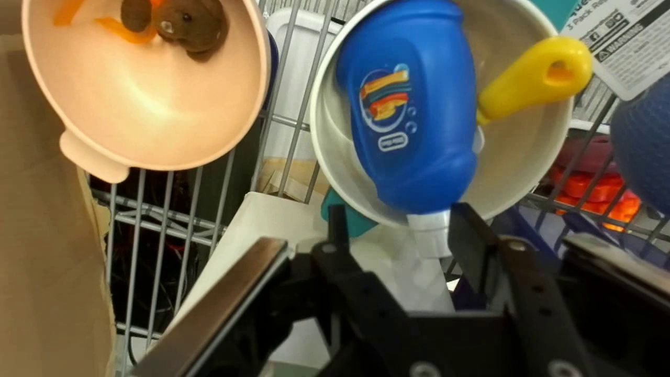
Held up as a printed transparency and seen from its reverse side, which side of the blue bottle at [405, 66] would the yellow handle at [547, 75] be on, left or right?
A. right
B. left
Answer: B
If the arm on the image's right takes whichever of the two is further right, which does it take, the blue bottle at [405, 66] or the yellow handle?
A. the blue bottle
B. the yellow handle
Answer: B
